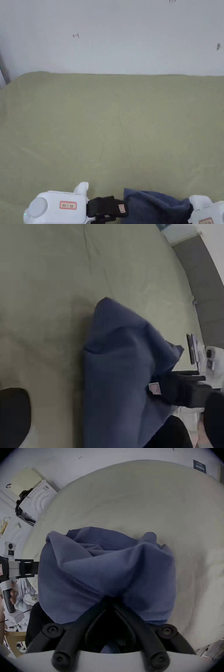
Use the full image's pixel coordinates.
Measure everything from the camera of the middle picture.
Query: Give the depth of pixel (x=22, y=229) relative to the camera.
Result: approx. 12.1 cm
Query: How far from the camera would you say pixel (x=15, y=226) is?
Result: approx. 11.3 cm
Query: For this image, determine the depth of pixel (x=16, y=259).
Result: approx. 11.7 cm
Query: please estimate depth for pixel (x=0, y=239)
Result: approx. 10.2 cm
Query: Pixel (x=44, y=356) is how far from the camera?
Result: approx. 13.1 cm
